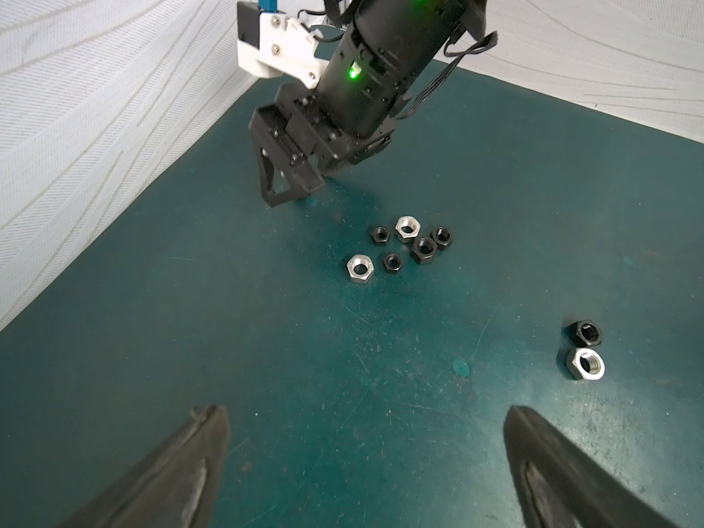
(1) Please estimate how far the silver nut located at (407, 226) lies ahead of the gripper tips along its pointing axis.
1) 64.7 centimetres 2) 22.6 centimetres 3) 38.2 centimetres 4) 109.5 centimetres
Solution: 2
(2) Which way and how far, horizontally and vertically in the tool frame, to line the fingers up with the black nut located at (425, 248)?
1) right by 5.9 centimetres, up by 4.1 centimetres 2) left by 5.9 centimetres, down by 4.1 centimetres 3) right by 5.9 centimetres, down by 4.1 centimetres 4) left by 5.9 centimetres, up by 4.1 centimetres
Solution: 3
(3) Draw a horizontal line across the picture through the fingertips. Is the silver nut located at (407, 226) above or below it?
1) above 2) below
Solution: 1
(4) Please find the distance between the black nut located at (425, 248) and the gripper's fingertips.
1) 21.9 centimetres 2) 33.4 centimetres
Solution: 1
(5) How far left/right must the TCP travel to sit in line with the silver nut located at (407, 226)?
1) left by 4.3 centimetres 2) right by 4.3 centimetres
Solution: 2
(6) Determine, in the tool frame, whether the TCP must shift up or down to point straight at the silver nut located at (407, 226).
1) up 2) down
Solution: 2
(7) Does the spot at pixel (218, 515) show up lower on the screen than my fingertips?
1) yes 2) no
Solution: 1
